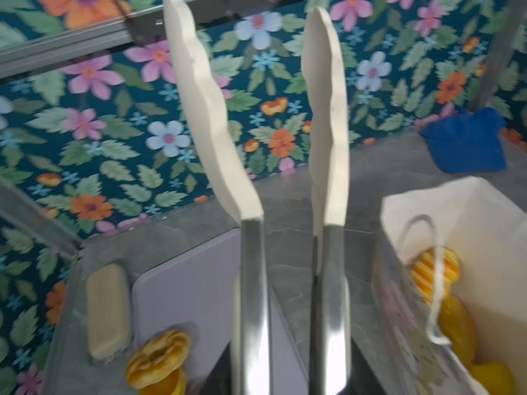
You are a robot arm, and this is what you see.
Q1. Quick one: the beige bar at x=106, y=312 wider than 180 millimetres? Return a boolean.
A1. false

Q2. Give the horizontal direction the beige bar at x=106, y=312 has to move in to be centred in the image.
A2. right

